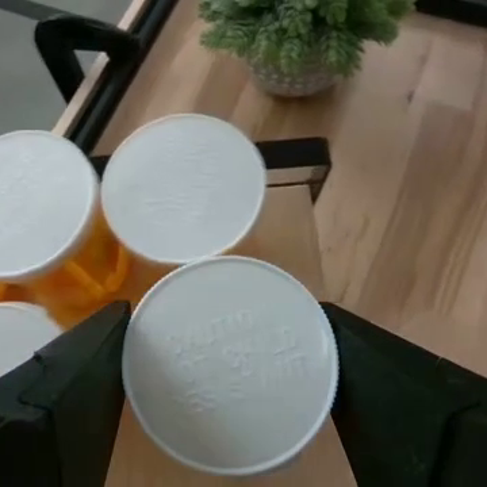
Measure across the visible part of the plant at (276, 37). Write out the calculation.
Real size ≈ 11.9 cm
Opposite edges: (202, 37), (394, 37)
Apparent size = 394 - 202 = 192 px
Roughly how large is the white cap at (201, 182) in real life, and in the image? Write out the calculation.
Real size ≈ 4.0 cm
Opposite edges: (103, 209), (264, 166)
Apparent size = √((264 - 103)² + (209 - 166)²) = 167 px
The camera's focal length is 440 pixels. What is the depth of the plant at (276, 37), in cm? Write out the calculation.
Distance = focal length × real size / apparent size = 440 × 11.9 / 192 = 27.3 cm
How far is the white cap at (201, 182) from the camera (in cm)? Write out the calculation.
Distance = focal length × real size / apparent size = 440 × 4.0 / 167 = 10.5 cm
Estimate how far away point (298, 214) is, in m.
0.168
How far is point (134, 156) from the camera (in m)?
0.108
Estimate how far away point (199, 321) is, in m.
0.096
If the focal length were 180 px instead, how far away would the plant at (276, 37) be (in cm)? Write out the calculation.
Distance = focal length × real size / apparent size = 180 × 11.9 / 192 = 11.2 cm
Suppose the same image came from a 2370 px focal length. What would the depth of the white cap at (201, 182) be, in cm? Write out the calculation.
Distance = focal length × real size / apparent size = 2370 × 4.0 / 167 = 56.8 cm
